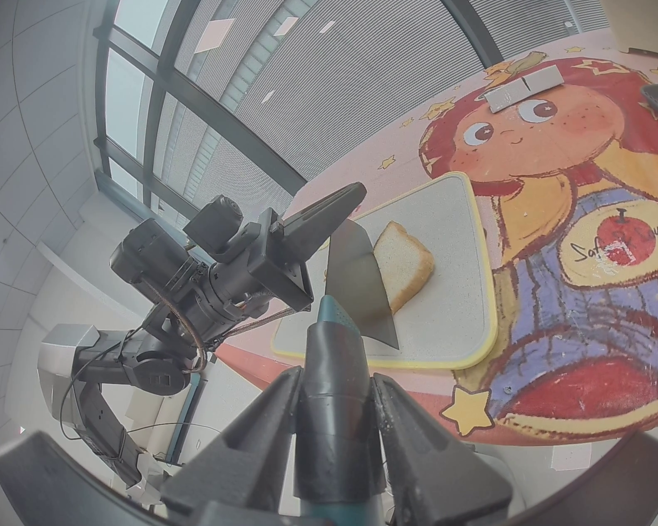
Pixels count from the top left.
> Depth estimate for pixel (296, 160), please.
154.1 centimeters
> Out of the grey cutting board located at (448, 278) and pixel (303, 155), which is closer in?
the grey cutting board located at (448, 278)
> Would you say the knife located at (330, 410) sits under 12 centimeters away from the camera?
yes
> What's the depth to pixel (492, 257)?
12.8 centimeters
> Checking: how far is pixel (221, 187) from my camera right now?
191.3 centimeters
> Looking at this photo, is pixel (352, 370) farther from the camera than pixel (516, 179)?
no
> From the camera, how far is pixel (467, 158)?
20.3 centimeters
> Find the distance between the grey cutting board located at (448, 278) and the knife located at (330, 410).
12.3 centimeters
